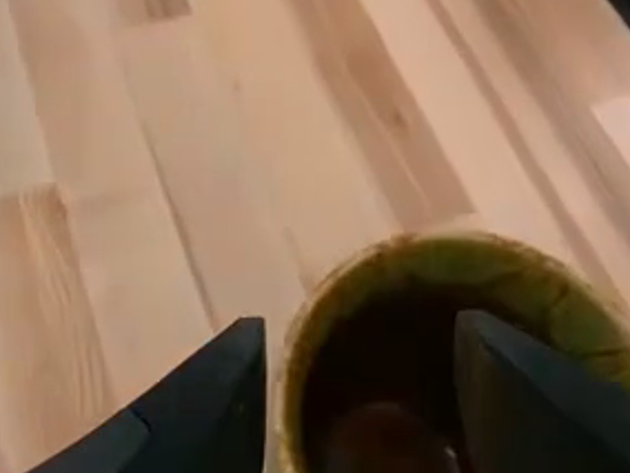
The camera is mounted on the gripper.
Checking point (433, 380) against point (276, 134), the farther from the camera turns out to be point (276, 134).
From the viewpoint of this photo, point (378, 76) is 367 mm away.
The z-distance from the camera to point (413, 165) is 345 mm.
